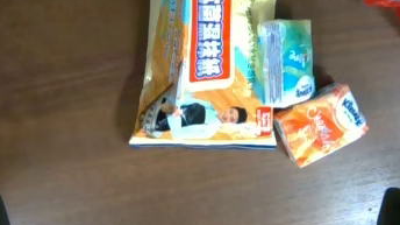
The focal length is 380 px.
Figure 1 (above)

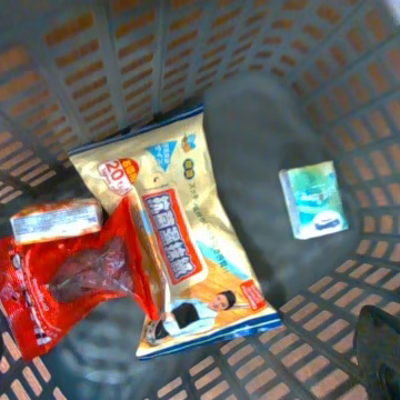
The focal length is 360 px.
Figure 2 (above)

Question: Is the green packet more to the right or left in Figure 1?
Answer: right

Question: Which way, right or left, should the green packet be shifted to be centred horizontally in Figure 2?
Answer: left

